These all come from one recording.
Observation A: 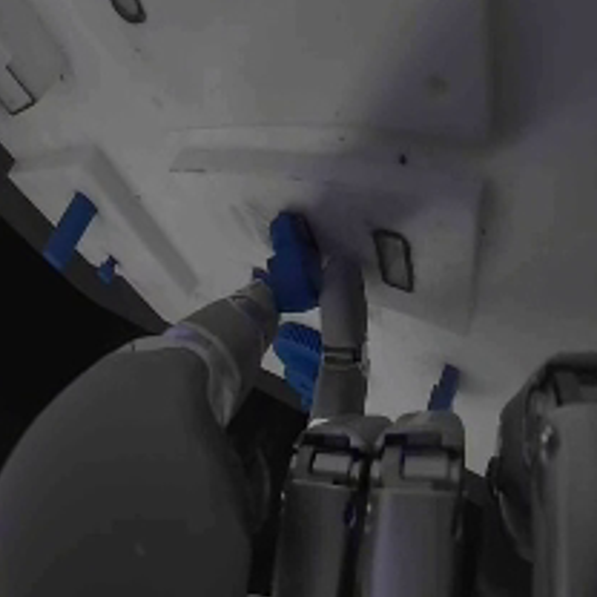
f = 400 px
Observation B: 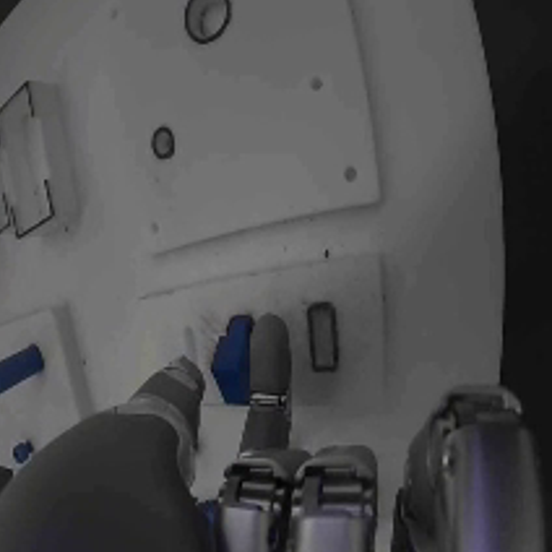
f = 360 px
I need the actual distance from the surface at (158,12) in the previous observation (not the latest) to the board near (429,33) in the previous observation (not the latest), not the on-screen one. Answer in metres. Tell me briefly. ~0.068 metres
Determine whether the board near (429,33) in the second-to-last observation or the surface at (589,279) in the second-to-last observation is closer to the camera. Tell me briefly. Should be the board near (429,33) in the second-to-last observation.
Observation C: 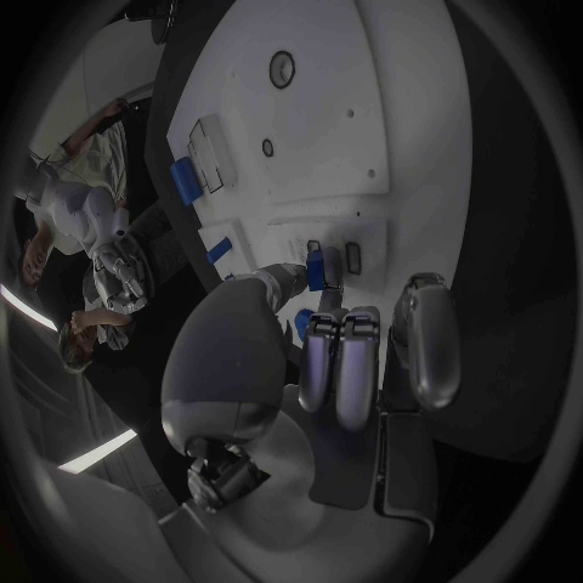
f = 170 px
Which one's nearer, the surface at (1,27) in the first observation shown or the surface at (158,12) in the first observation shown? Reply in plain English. The surface at (158,12) in the first observation shown, by the look of it.
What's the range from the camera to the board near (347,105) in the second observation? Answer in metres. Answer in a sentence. I'd say 0.138 metres.
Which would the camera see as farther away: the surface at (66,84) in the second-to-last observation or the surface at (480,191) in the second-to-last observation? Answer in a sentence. I think the surface at (66,84) in the second-to-last observation.
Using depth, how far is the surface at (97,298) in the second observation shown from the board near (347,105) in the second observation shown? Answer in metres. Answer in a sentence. That's roughly 0.154 metres.
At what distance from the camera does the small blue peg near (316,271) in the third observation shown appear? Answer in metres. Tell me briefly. Around 0.127 metres.
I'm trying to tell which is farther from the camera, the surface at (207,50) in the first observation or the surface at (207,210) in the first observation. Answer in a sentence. The surface at (207,210) in the first observation sits farther back.
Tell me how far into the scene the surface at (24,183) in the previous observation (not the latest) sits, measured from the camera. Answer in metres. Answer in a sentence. The camera is 0.173 metres from the surface at (24,183) in the previous observation (not the latest).
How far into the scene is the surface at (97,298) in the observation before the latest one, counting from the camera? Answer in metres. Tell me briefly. Maybe 0.190 metres.
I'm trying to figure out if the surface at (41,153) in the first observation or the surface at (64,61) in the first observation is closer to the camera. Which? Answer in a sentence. The surface at (64,61) in the first observation is nearer the lens.
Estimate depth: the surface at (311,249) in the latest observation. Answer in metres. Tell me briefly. Close to 0.146 metres.
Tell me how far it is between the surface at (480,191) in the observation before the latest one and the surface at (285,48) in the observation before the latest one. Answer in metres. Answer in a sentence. The distance is about 0.087 metres.
